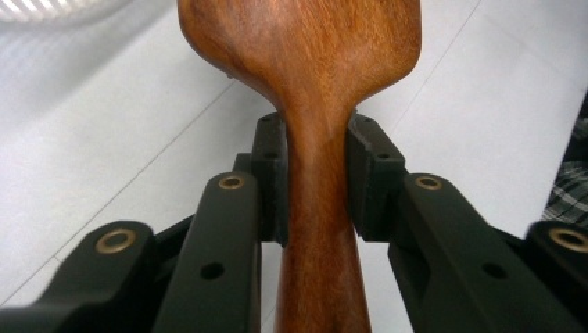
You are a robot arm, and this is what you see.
Input: Is the wooden paddle at [315, 125] nearer to the camera than pixel [146, 83], or the other way round?
Output: the wooden paddle at [315, 125]
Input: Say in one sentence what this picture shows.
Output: A black two-jaw gripper holds a reddish-brown wooden utensil by its handle above a white surface.
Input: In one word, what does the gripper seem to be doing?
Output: Grasping
Input: Pixel [248, 131] farther than pixel [294, 236] by? Use metres.
Output: 0.084 m
Input: How far is pixel [207, 24] from me, looking through this camera? Use metres.
Output: 0.083 m
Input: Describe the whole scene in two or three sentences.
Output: Two black gripper jaws with brass-coloured fittings are closed around the narrow part of a polished wooden utensil, whose wide flat end points towards the top of the view. Below it is a pale surface crossed by thin dark lines. Part of a whitish ribbed object shows in the top left corner, and some dark checked fabric is visible at the right edge.
Input: What's the distance from my viewpoint to pixel [527, 140]? Use metres.
Output: 0.207 m
